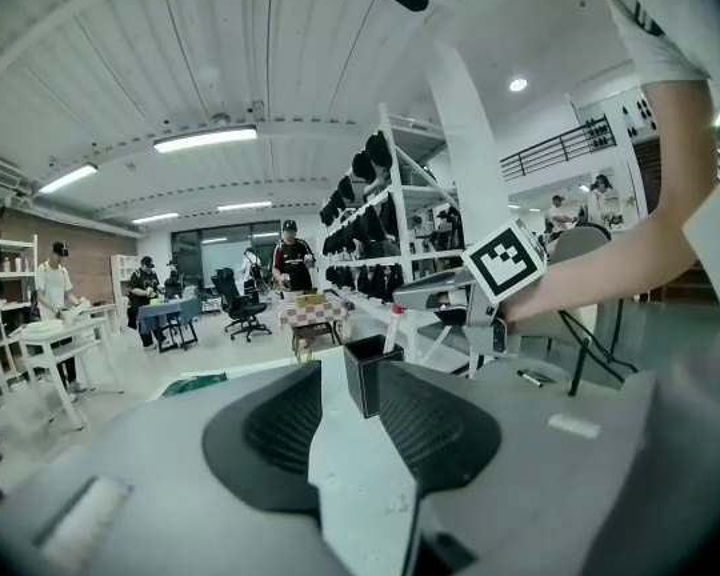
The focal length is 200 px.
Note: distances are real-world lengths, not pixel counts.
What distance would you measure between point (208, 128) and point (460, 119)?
2604 mm

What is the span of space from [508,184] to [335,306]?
23.223ft

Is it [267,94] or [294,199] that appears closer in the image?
[267,94]

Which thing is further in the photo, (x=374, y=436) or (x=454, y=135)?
(x=454, y=135)

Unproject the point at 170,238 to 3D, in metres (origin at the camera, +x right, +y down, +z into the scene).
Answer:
(-4.613, -1.116, 3.641)

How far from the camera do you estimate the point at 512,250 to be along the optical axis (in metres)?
0.170

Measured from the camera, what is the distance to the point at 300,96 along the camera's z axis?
154.0cm

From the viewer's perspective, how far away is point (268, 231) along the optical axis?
4435mm

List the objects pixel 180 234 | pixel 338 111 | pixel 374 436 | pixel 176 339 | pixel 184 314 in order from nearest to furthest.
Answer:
pixel 374 436 → pixel 338 111 → pixel 184 314 → pixel 176 339 → pixel 180 234

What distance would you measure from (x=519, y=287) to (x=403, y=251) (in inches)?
37.23

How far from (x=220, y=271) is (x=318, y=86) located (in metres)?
2.901

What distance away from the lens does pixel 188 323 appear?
258.0cm

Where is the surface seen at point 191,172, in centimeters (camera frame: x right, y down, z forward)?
(-277.6, -184.6, 236.1)

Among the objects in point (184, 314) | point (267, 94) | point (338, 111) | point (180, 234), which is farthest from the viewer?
point (180, 234)

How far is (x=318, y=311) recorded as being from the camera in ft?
6.297

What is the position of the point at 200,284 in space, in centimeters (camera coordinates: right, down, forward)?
(-381.2, -0.7, 404.9)

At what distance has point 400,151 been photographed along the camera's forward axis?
100.1 cm

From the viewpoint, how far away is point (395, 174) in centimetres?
101.8

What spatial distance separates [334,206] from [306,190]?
2.284 meters

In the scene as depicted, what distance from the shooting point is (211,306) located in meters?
4.472

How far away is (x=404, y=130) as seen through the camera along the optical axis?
104.3 cm

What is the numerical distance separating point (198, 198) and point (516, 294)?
4.747 metres

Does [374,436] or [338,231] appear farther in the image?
[338,231]
